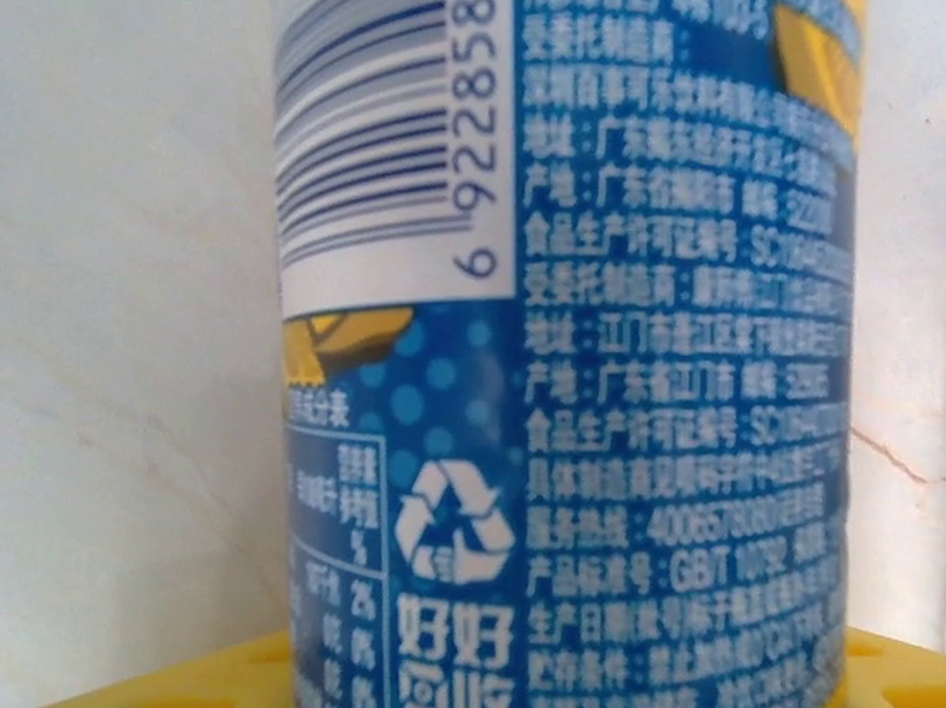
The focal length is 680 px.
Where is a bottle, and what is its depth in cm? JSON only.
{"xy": [568, 200], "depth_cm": 4.9}
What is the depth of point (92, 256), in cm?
8.6
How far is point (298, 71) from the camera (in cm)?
5.8
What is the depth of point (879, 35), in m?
0.126
